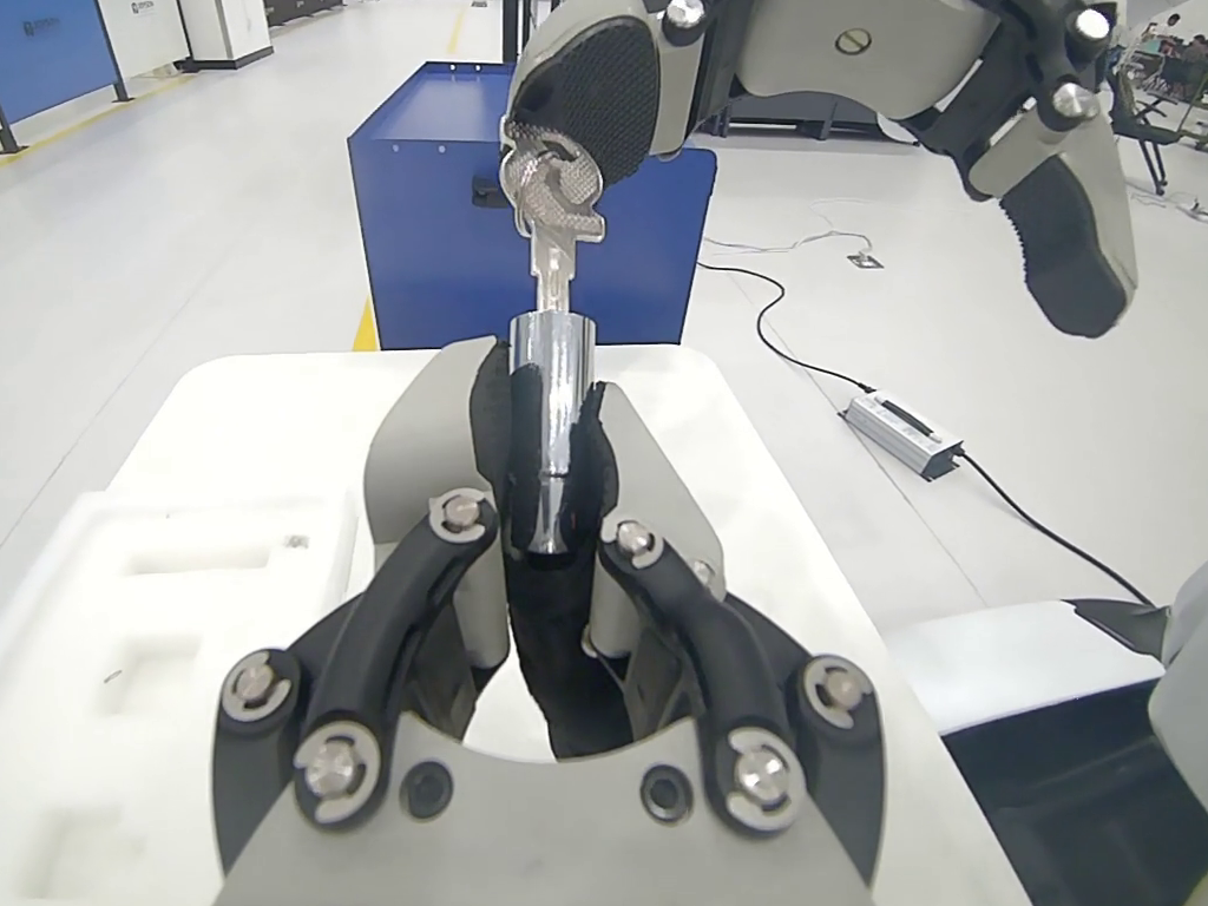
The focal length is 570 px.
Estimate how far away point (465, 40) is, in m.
5.578
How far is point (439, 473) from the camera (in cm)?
9.7
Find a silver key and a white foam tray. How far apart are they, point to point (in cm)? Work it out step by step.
Silver key: pixel (553, 183), depth ≈ 14.2 cm
White foam tray: pixel (45, 853), depth ≈ 24.4 cm
Gap across the image ≈ 36.8 cm
Depth gap = 24.4 - 14.2 = 10.2 cm
Distance = √(gap across the image² + depth gap²) = √(36.8² + 10.2²) = 38.2 cm
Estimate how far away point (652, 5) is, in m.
0.136
